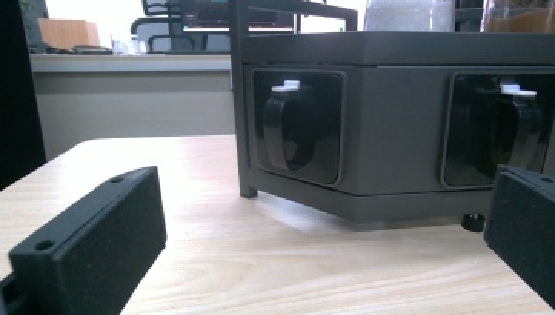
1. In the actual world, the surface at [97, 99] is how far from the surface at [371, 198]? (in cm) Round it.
160 cm
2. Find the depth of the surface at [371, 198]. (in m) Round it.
0.24 m
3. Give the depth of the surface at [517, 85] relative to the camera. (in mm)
219 mm
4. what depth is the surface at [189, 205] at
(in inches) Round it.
12 in
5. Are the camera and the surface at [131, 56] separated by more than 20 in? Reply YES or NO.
YES
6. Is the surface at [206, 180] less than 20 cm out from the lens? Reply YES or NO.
NO
